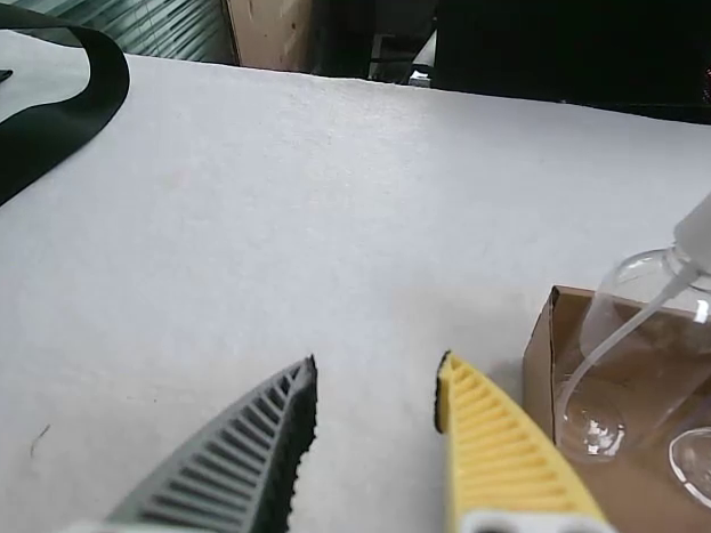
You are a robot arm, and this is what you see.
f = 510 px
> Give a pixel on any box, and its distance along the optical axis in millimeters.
540,349, 230 mm
